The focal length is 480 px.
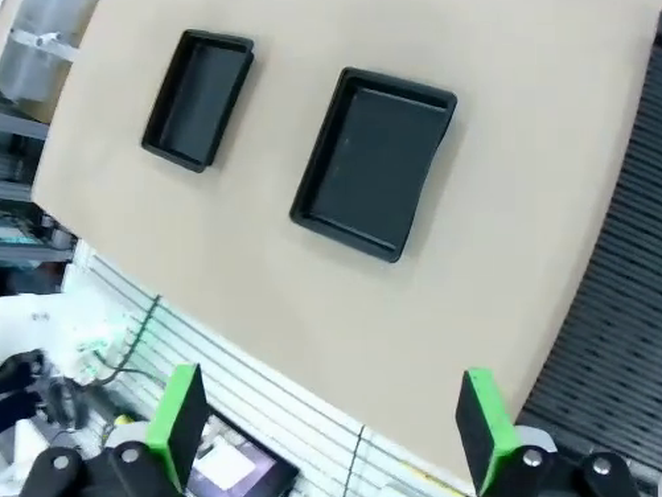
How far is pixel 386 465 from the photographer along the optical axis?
64.8cm

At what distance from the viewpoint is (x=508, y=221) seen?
0.463 m

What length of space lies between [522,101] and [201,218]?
435mm

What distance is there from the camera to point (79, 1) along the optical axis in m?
1.662

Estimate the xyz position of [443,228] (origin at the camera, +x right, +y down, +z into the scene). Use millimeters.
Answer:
(119, -22, 492)

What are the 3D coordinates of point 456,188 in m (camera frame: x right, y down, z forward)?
(0.133, -0.064, 0.487)

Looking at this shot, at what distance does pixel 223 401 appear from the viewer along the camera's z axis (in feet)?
2.557

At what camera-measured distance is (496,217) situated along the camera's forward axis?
46.8 cm

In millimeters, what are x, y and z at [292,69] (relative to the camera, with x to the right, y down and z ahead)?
(-49, -230, 578)

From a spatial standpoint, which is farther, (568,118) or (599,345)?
(568,118)

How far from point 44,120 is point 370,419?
1966 millimetres

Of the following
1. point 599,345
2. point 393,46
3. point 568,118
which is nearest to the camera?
point 599,345

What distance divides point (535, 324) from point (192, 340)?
0.593 meters

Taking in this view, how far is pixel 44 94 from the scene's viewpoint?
1719 mm

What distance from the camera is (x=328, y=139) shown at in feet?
1.731

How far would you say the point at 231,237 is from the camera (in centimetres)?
60.8

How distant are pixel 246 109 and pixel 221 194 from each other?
12.0cm

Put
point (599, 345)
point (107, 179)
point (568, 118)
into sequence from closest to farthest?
point (599, 345) → point (568, 118) → point (107, 179)

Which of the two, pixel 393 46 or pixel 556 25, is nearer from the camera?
pixel 556 25

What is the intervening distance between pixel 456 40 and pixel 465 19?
3.0 centimetres

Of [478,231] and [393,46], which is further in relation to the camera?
[393,46]

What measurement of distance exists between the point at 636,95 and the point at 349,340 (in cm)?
41.9

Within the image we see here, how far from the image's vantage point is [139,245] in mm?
684
